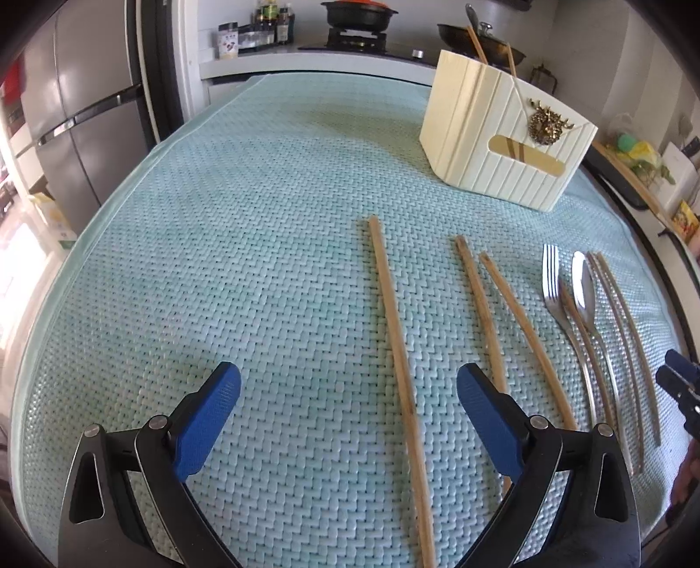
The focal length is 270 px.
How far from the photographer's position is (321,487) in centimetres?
9.4

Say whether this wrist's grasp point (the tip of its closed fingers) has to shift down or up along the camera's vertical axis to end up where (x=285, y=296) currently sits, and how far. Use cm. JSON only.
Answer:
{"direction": "up", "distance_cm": 3.1}

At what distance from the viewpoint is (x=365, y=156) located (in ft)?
0.817

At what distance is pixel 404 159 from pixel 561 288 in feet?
0.642

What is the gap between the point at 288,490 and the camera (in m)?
0.091

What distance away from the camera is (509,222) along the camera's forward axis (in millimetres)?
209

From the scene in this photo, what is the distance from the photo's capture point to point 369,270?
0.165 meters

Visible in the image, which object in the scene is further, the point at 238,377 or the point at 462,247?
the point at 462,247

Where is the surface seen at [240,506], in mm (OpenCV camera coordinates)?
(-47, 96, 83)

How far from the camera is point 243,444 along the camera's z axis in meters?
0.101

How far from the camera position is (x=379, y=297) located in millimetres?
154

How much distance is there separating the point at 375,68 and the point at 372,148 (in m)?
0.441

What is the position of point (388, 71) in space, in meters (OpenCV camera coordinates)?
(0.096, -0.521, 0.484)

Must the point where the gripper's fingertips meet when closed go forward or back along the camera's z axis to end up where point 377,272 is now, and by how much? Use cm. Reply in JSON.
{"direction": "forward", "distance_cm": 3.4}

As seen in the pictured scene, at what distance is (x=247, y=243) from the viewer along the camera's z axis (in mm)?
169

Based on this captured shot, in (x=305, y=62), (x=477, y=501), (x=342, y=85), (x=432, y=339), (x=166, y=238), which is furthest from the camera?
(x=305, y=62)

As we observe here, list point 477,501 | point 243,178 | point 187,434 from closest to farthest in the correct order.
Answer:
point 187,434 < point 477,501 < point 243,178

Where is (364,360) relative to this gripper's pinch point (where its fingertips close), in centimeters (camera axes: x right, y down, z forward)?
(0.9, 0.1, 0.1)

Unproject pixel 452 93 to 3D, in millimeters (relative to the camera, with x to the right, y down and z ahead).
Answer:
(95, -177, 184)

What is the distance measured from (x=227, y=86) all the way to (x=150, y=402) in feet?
2.487

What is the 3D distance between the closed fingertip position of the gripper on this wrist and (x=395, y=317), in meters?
0.035

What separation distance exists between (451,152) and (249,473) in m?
0.274

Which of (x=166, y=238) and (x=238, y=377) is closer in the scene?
(x=238, y=377)

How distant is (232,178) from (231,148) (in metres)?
0.066

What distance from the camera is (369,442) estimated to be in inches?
4.27

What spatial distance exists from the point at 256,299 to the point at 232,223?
0.069 meters

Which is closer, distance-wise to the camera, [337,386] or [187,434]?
[187,434]
